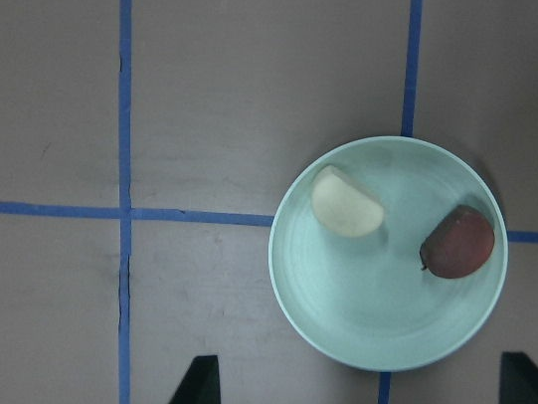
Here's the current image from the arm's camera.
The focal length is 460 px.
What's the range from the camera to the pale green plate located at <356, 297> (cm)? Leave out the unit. 41.4
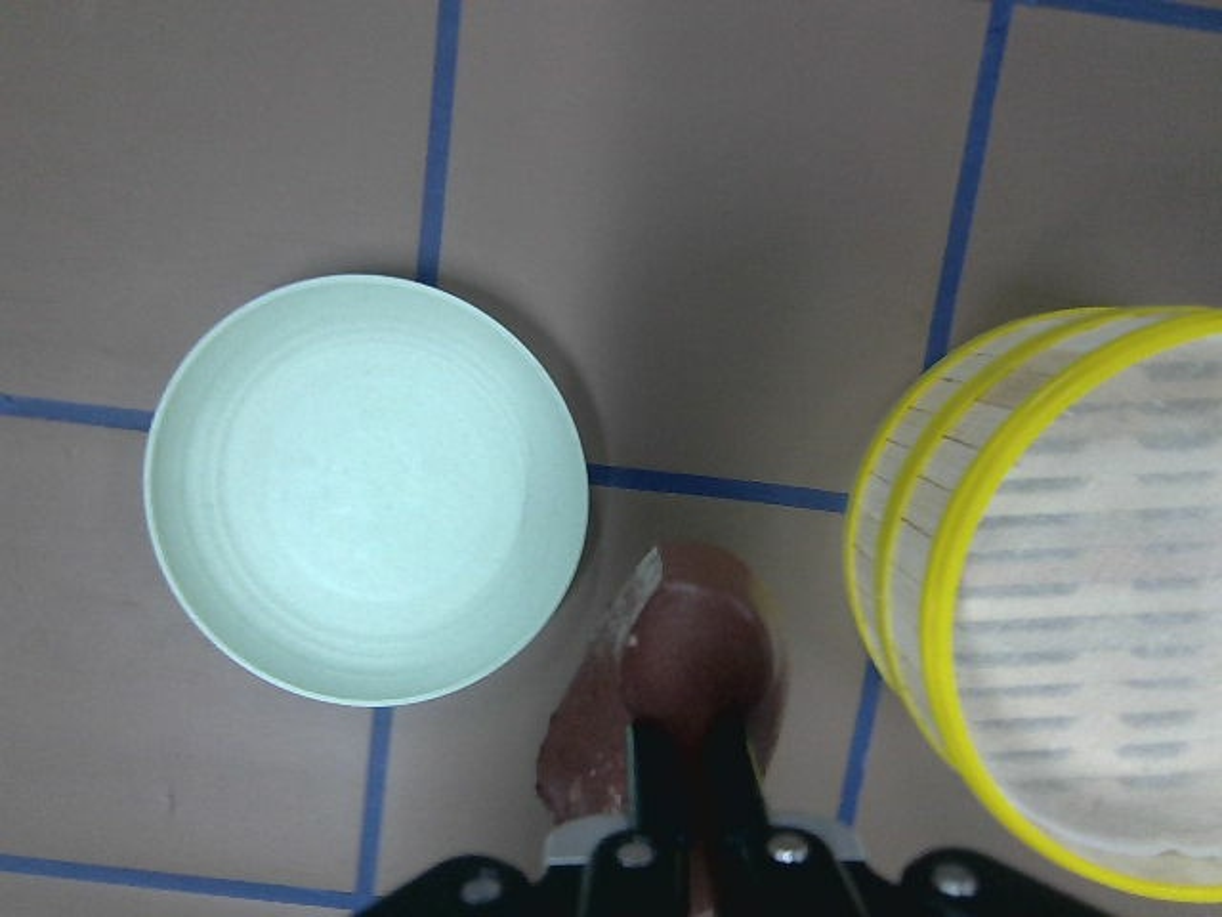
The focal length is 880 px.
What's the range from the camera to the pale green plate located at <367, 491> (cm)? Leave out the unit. 42.5
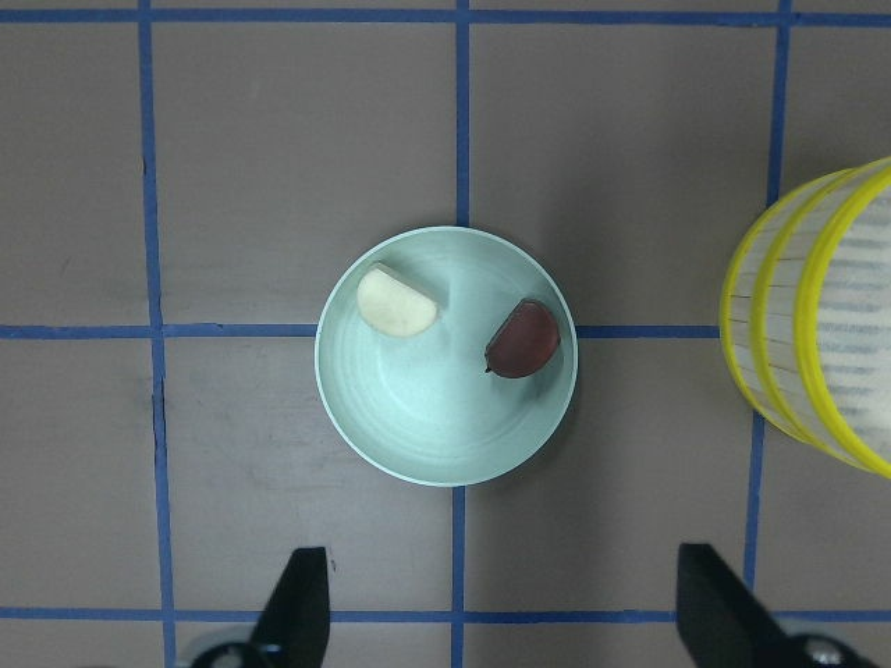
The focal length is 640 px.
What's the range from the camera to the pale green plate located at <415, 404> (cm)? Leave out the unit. 51.7
